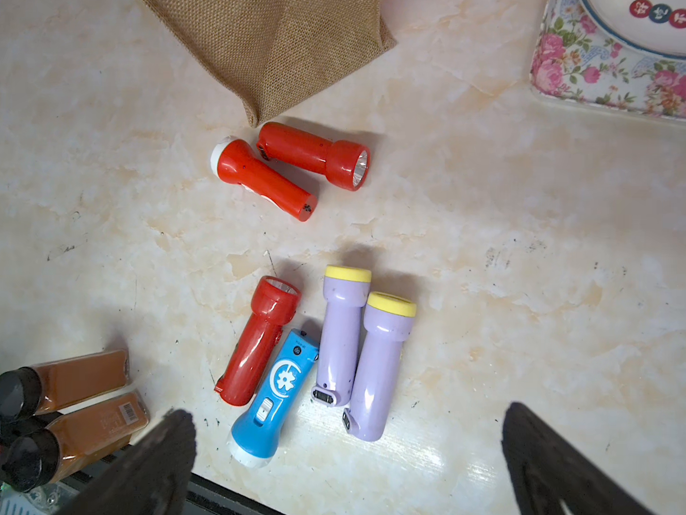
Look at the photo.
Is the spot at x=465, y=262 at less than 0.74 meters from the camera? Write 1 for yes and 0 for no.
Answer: 1
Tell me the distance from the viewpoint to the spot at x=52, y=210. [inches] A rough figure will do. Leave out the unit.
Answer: 18
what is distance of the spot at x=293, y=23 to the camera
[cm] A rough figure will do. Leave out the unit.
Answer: 30
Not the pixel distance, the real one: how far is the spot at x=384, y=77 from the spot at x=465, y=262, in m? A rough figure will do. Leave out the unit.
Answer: 0.21
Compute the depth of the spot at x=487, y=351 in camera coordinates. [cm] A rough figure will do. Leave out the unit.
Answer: 30
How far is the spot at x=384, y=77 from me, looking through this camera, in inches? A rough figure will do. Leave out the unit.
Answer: 14
